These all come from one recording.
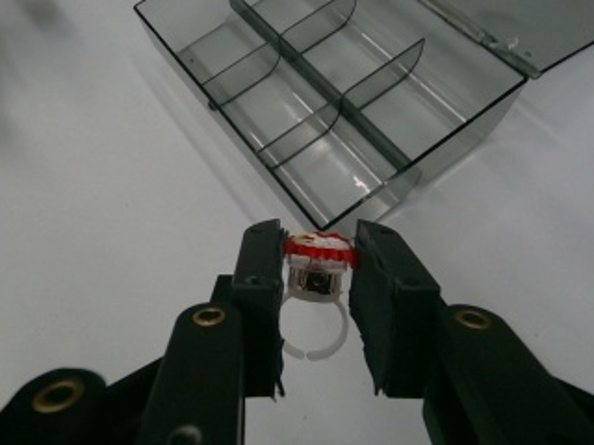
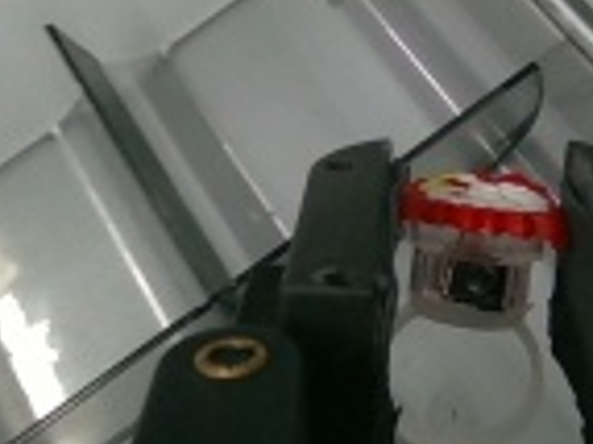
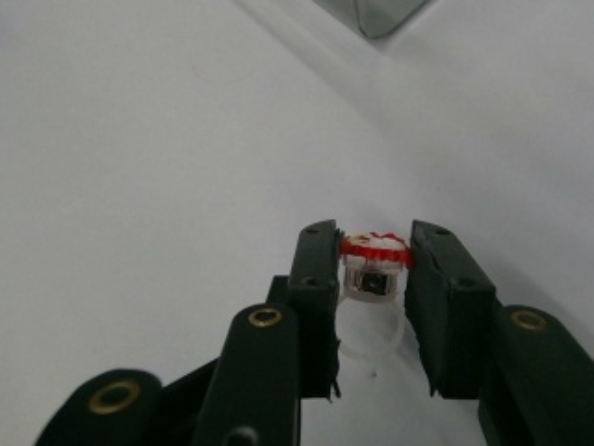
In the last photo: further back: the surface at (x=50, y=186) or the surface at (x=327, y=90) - the surface at (x=50, y=186)
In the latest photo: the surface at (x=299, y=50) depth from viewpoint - 16.9 centimeters
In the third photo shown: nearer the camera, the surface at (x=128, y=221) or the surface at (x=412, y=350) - the surface at (x=412, y=350)
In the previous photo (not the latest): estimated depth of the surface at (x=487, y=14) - 16.0 centimeters
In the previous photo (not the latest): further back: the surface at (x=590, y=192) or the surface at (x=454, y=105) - the surface at (x=454, y=105)
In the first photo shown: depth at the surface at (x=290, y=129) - 24.4 centimeters
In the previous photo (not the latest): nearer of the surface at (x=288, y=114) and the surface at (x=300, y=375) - the surface at (x=300, y=375)
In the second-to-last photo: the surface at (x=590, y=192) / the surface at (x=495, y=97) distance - 4.7 centimeters
